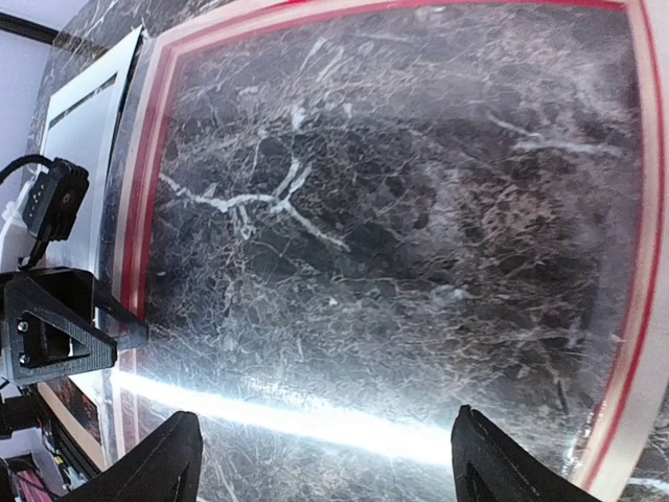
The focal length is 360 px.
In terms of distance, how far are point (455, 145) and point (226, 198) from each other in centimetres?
13.5

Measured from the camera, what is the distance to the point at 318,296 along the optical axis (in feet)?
0.580

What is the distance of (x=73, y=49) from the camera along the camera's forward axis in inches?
16.75

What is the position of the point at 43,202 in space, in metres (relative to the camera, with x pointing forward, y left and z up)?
(0.182, 0.183, 0.032)

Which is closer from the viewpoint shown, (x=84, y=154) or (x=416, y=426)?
(x=416, y=426)

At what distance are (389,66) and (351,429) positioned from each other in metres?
0.182

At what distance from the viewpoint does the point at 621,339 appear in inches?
4.17

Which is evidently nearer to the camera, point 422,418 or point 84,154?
point 422,418

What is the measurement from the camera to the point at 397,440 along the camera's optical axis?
153 millimetres

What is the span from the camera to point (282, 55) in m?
0.194

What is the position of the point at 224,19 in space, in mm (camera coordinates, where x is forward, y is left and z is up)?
(213, 72, 166)

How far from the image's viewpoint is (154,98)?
244 mm

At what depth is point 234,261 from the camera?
8.12 inches

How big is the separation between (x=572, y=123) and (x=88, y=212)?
1.311 feet

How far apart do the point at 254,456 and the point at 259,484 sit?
0.86 inches

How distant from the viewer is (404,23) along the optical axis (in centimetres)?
15.5

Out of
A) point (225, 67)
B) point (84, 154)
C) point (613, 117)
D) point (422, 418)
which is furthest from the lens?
point (84, 154)

